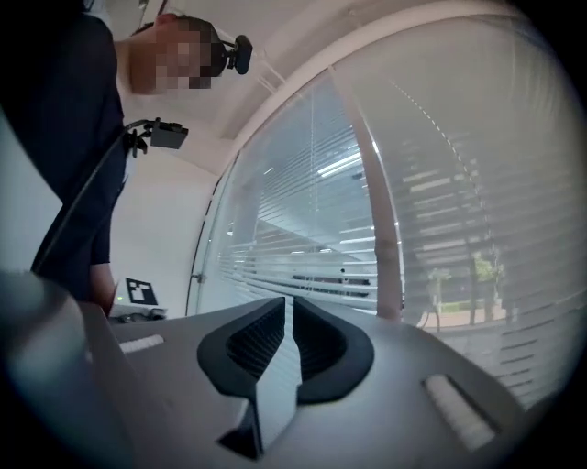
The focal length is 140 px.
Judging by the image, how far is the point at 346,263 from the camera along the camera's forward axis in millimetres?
246

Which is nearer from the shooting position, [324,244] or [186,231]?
[324,244]

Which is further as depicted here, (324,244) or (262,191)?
(262,191)

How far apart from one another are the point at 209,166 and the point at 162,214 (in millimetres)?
1053

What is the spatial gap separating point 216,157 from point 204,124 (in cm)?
70.3

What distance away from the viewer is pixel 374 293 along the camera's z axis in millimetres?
188

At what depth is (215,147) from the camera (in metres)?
2.05

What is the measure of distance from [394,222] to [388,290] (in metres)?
0.11

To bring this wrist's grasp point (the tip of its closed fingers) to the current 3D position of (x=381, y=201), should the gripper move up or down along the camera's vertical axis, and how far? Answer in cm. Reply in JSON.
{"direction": "up", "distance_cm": 10.7}

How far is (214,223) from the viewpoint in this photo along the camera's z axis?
100.1 centimetres

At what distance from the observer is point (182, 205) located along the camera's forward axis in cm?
162.5

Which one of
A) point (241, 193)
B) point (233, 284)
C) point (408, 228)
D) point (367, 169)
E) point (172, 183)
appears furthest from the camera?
point (172, 183)

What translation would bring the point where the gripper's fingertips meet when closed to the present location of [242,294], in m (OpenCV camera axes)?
(-0.177, 0.188, 0.384)

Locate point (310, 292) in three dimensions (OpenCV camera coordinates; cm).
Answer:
(4.4, 13.4, 29.0)

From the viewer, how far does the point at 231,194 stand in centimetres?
93.3

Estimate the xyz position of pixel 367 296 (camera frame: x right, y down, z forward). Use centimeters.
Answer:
(12.5, 10.5, 19.7)

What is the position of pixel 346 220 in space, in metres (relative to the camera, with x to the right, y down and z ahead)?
(0.113, -0.024, 0.270)

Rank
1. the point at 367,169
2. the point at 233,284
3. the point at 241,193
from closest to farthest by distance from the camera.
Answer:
the point at 367,169 < the point at 233,284 < the point at 241,193

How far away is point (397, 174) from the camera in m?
0.20

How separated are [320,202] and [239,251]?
43.1 centimetres

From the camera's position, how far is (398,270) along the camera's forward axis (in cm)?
16.5

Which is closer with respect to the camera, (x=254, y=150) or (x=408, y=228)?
(x=408, y=228)

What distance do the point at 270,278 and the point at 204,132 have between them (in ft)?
9.50

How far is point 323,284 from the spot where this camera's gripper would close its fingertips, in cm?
19.0

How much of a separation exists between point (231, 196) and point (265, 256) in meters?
0.67

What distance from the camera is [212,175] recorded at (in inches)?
76.83

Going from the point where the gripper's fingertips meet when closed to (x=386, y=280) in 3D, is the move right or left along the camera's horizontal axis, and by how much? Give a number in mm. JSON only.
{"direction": "right", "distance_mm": 146}
